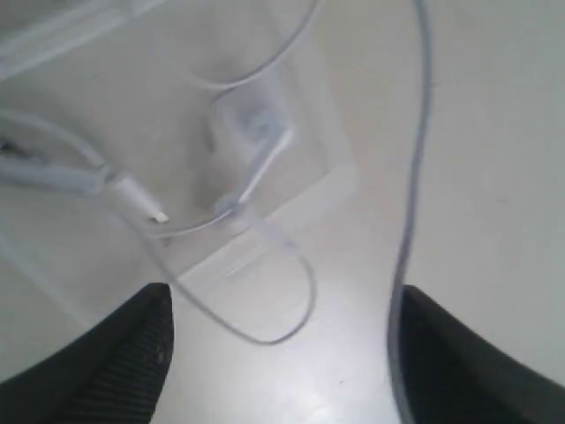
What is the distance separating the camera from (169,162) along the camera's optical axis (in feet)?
0.452

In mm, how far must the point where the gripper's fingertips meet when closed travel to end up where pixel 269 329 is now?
79

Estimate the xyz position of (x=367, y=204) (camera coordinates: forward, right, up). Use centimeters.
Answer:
(19.5, 3.9, -0.4)

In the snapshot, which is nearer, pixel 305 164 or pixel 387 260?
pixel 305 164

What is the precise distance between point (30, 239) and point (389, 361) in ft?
0.689

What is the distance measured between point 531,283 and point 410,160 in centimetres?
19.1

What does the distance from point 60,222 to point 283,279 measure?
0.302 feet

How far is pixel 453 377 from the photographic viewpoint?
83mm

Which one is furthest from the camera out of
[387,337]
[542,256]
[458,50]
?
[542,256]

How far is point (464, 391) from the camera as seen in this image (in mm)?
78

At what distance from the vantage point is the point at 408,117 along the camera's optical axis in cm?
18.7

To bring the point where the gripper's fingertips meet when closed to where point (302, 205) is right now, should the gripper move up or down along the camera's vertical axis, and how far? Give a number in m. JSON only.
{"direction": "up", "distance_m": 0.028}

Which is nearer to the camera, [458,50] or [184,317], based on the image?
[184,317]

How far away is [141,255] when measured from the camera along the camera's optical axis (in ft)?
0.478

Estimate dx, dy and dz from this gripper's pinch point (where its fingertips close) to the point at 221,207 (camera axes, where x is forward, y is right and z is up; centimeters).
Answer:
(3.1, -2.0, 2.8)

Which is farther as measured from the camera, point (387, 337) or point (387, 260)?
point (387, 337)

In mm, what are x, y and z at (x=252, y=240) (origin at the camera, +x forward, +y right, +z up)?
(168, -11, -18)

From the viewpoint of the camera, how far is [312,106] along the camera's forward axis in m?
0.159

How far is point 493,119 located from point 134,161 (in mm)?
175

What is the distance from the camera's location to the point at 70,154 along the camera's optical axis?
0.121 m

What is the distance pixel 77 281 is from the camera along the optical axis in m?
0.138

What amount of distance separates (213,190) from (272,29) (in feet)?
0.184

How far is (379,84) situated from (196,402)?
0.155m

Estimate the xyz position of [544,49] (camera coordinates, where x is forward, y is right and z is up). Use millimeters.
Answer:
(221, 132, 73)

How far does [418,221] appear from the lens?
220mm

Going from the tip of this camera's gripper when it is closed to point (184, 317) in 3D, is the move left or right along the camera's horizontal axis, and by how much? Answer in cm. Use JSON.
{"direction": "left", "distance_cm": 3.6}

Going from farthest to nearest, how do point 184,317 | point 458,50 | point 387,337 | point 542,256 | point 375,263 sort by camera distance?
point 542,256, point 387,337, point 375,263, point 458,50, point 184,317
